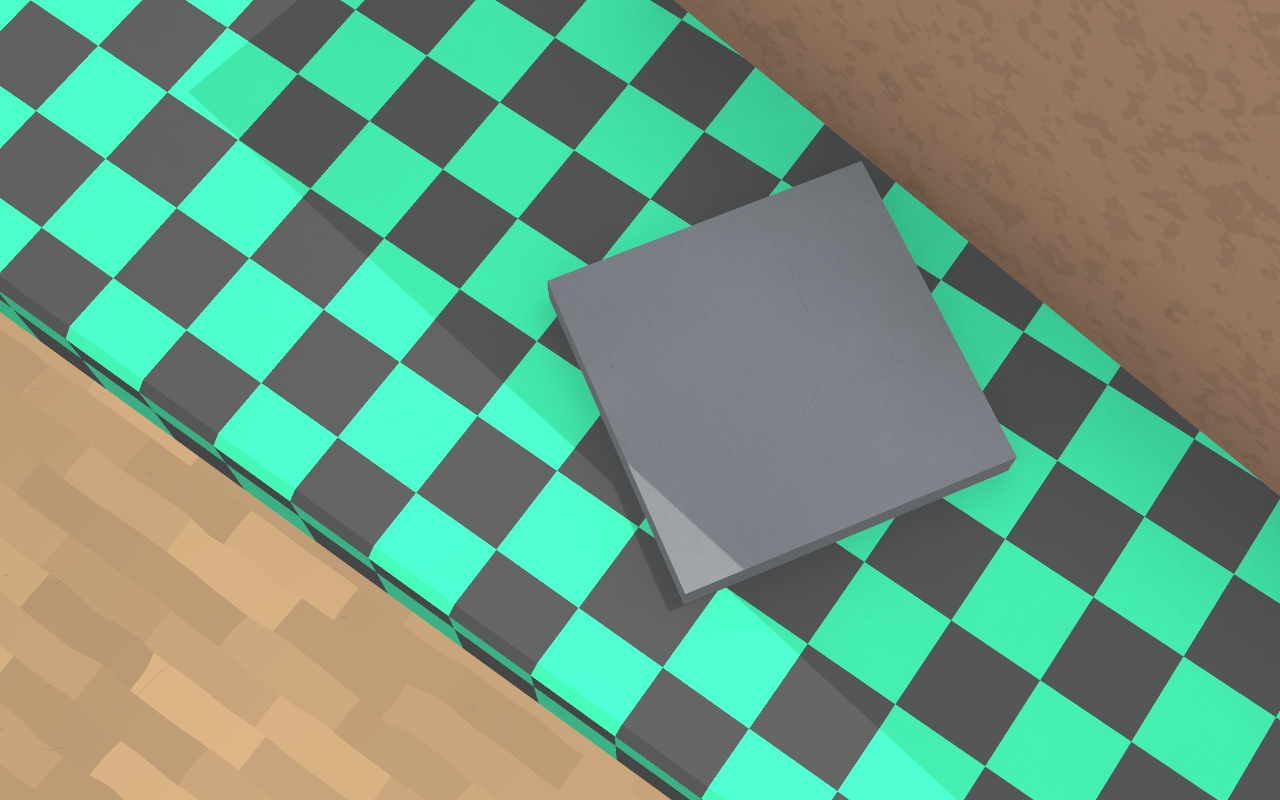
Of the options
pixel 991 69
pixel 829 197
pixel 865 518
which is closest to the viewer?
pixel 991 69

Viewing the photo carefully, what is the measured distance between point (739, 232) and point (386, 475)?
0.251 ft

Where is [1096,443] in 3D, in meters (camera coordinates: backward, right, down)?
(-0.304, 0.081, 0.008)

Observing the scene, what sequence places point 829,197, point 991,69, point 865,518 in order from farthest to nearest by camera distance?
point 829,197
point 865,518
point 991,69

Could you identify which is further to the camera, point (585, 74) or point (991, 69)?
point (585, 74)

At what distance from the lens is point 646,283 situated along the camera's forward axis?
30.7 cm

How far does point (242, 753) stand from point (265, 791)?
28mm

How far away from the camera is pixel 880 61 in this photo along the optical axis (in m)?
0.295

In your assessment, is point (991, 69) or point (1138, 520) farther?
point (1138, 520)

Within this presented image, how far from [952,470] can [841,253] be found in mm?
44

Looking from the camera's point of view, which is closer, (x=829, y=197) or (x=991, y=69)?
(x=991, y=69)

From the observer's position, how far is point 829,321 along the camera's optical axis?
11.98 inches

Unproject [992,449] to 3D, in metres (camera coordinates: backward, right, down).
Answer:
(-0.296, 0.061, 0.009)

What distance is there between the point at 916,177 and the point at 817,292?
0.030m

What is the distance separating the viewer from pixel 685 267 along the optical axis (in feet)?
1.010

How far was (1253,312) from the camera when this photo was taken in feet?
0.874

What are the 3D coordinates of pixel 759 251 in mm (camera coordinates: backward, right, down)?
(-309, 21, -27)

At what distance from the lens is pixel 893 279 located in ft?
1.008

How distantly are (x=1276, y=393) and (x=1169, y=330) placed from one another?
2.0cm

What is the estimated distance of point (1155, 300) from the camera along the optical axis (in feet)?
0.935

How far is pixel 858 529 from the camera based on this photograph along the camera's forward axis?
0.972 ft

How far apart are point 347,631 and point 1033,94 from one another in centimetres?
87.6

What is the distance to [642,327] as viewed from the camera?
30.4 cm
